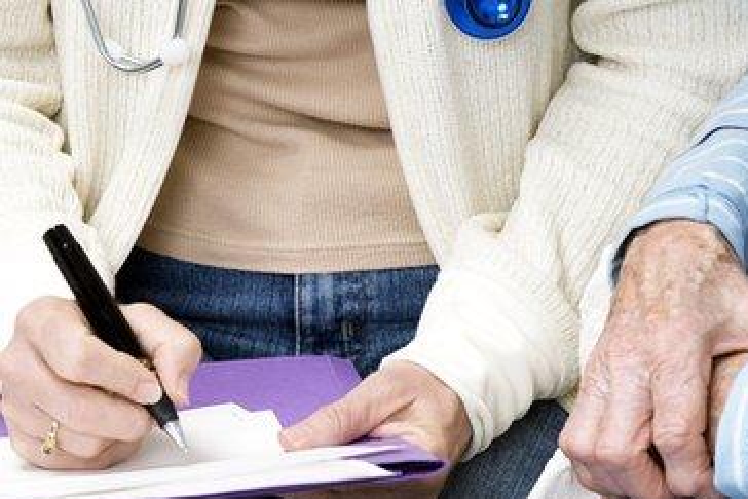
Prompt: The black pen near 105,317 — depth? Answer in feet.
Response: ~4.1 ft.

